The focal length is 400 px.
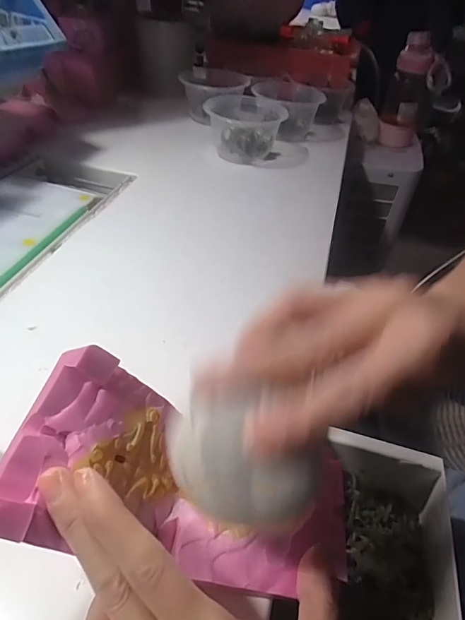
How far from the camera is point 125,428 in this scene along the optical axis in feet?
0.63

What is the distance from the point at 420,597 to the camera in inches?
10.38

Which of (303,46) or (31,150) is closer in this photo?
(31,150)

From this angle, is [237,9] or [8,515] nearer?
[8,515]

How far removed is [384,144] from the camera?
2.672 ft

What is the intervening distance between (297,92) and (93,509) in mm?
706

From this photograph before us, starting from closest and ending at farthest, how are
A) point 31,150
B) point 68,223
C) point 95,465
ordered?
1. point 95,465
2. point 68,223
3. point 31,150

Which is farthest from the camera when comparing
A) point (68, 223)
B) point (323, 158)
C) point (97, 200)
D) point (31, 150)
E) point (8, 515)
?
point (323, 158)

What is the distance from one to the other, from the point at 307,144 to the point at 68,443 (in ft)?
1.99

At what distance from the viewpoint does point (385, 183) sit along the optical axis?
0.76 m

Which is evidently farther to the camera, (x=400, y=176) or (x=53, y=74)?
(x=400, y=176)

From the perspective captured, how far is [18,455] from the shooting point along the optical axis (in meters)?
0.16

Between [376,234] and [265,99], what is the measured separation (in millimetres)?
362

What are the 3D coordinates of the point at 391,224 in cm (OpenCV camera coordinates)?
(31.3, -16.8, 78.8)

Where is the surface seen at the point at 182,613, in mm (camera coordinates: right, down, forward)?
(-18, 109, 144)

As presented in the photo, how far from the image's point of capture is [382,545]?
28.5cm

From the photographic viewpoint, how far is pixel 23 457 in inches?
6.36

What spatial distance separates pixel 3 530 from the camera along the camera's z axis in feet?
0.47

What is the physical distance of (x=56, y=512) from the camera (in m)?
0.15

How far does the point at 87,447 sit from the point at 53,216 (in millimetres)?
302

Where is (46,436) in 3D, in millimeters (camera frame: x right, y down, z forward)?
(-79, 54, 169)

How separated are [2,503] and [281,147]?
59.4cm

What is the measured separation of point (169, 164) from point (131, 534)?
51.1 centimetres
